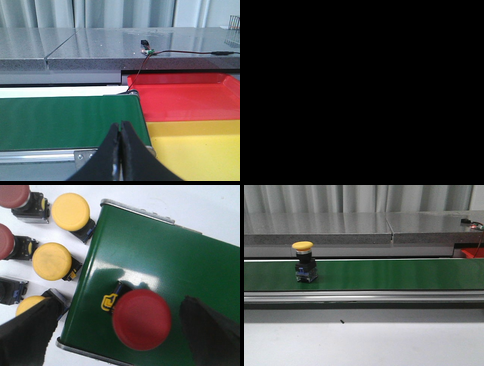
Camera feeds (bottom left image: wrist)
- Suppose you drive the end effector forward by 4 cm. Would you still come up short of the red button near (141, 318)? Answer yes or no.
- no
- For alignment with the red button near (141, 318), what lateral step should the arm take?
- right: 0.016 m
